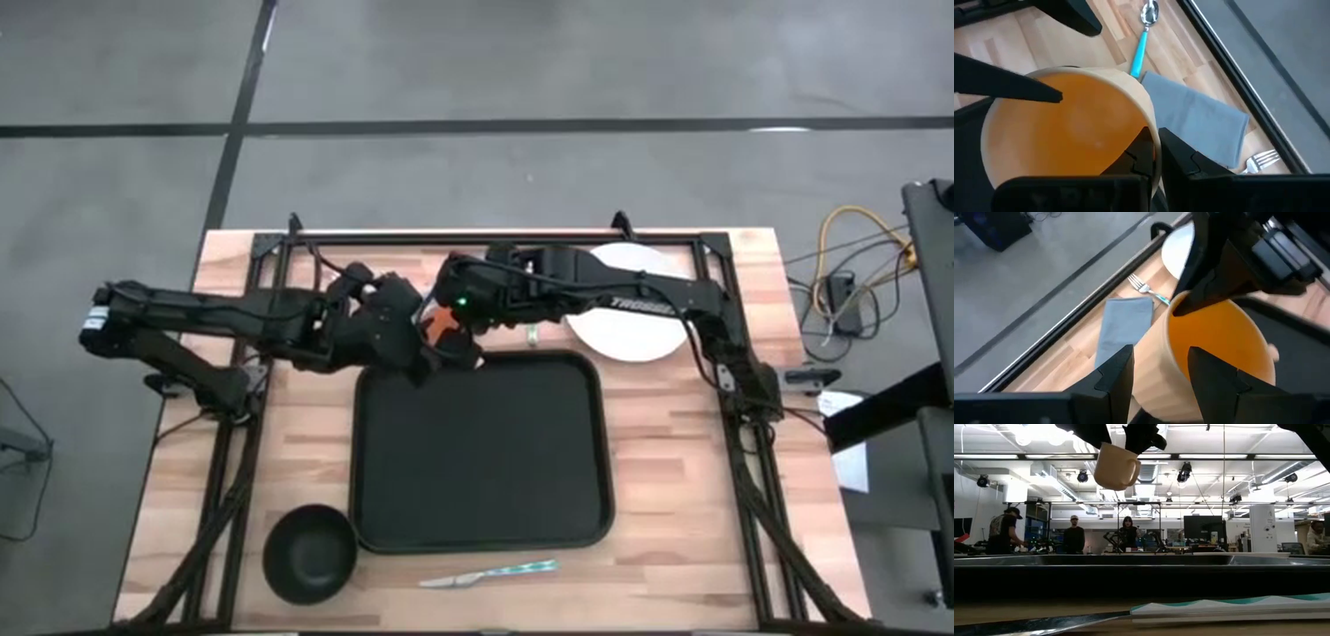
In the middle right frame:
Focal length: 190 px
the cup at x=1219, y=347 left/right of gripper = right
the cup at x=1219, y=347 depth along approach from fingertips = 5.7 cm
